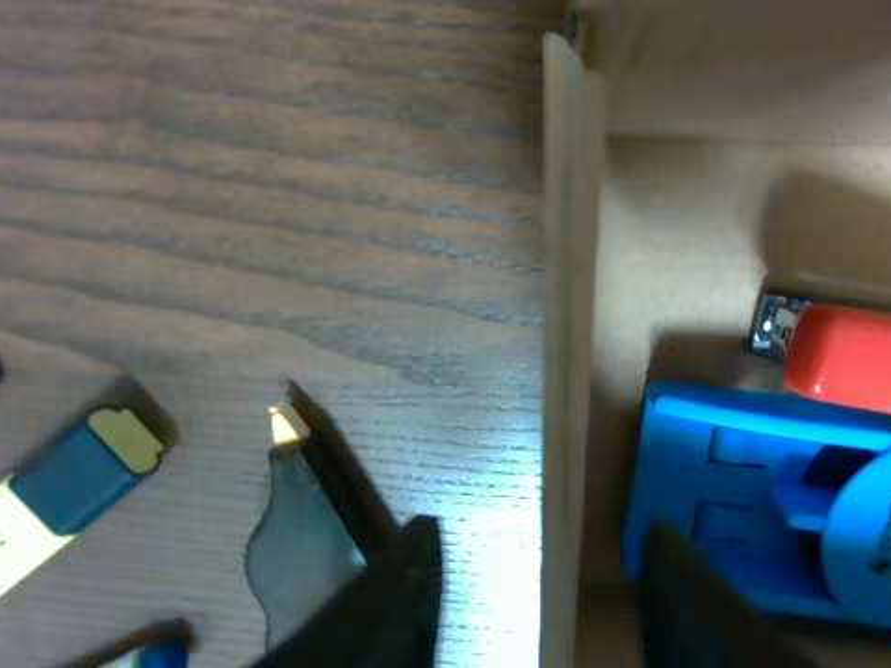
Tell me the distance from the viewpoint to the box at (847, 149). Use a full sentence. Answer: In camera coordinates, the box has a depth of 152 mm.
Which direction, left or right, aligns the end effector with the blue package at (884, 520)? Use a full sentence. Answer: To reach the blue package at (884, 520), the hand has to go right.
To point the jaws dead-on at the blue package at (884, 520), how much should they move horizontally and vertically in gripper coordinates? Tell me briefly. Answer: The gripper should go 84 mm right and 30 mm down.
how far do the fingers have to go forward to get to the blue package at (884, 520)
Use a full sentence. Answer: The approach depth from the fingertips to the blue package at (884, 520) is about 38 mm.
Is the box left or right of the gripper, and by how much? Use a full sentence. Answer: I need to move sideways to line up with the box, and the move is 80 mm right.
